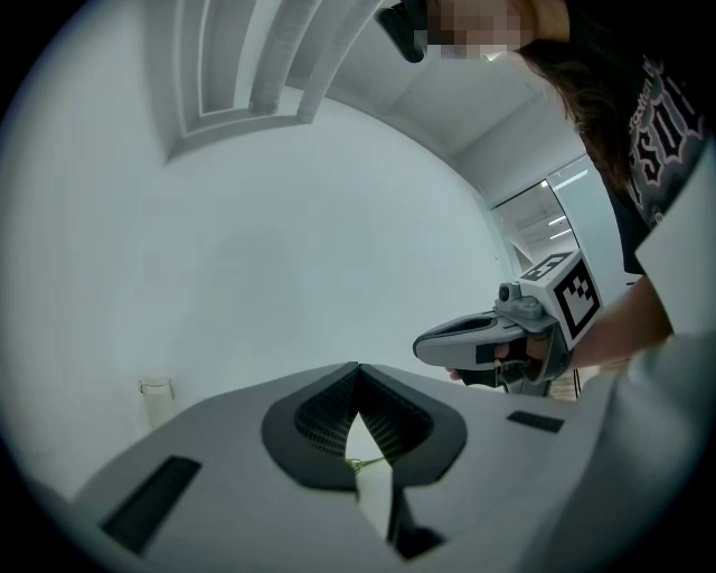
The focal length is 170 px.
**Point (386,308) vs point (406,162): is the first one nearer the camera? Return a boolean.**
True

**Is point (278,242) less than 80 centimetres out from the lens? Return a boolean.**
True

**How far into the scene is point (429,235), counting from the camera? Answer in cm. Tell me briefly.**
The camera is 80.2 centimetres from point (429,235).

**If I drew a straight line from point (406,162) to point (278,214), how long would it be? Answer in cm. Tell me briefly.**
They're about 93.7 centimetres apart.

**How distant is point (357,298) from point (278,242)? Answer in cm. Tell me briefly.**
Around 27.8 centimetres, point to point.

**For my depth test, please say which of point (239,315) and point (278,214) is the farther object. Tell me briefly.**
That's point (278,214).

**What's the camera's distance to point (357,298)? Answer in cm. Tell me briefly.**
Point (357,298) sits about 50.7 centimetres away.

